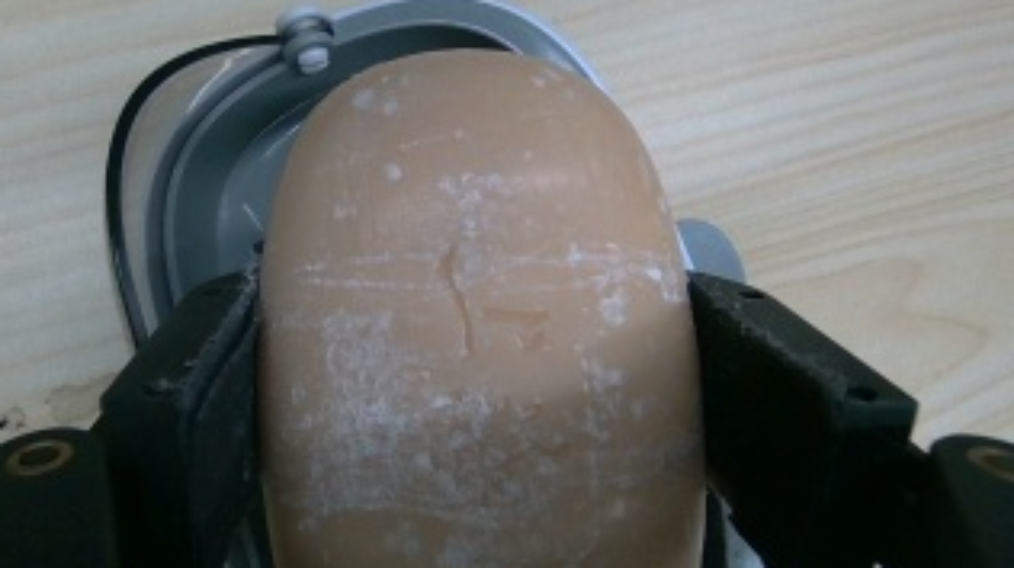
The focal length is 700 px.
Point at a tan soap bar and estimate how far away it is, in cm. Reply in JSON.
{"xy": [482, 441], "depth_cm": 7.4}
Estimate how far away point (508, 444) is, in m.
0.074
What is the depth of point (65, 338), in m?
0.150
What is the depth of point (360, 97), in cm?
9.1
